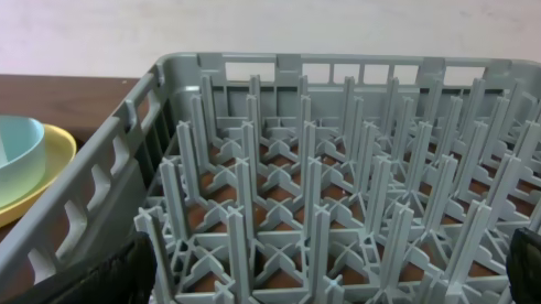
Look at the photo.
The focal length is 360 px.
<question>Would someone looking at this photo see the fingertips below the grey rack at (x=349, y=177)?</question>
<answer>yes</answer>
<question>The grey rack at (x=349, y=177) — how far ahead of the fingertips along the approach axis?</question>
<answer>257 millimeters</answer>
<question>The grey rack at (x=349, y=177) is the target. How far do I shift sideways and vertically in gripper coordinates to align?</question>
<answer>26 millimeters right, then 133 millimeters down</answer>
